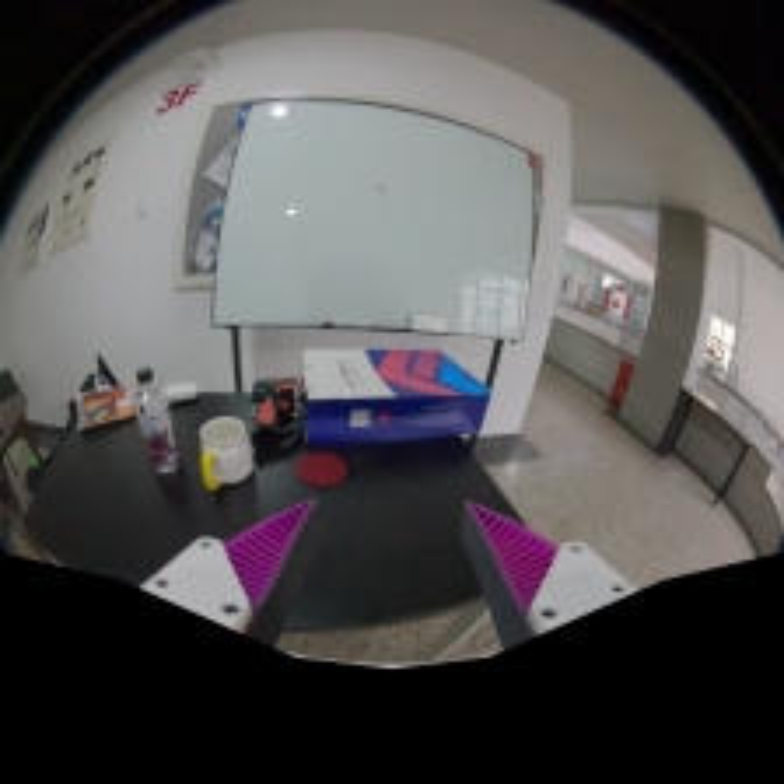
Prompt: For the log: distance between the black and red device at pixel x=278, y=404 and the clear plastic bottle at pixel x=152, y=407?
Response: 30 centimeters

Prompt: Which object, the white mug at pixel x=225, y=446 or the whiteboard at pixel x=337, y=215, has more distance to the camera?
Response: the whiteboard

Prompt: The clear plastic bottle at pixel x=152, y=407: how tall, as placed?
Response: 17 centimeters

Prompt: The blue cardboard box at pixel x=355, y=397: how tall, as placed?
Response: 11 centimeters

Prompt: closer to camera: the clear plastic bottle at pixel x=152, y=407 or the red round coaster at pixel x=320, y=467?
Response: the clear plastic bottle

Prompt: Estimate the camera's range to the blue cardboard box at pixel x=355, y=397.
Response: 59 centimeters

